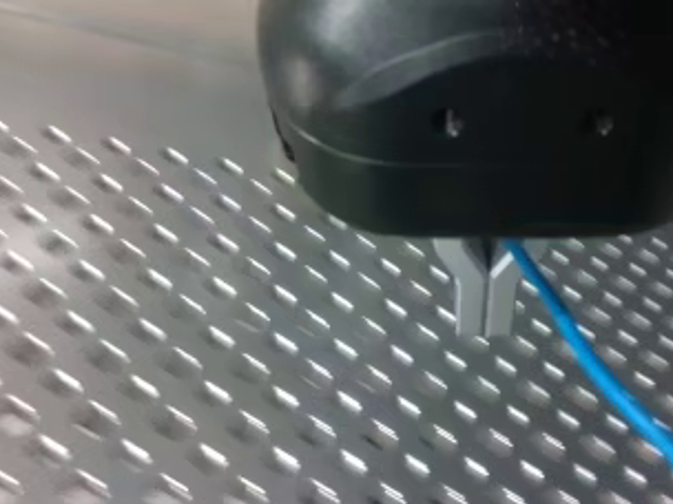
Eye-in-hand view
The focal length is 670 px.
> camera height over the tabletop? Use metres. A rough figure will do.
0.19 metres.
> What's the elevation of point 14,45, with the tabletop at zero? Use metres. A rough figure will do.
0.00 metres.
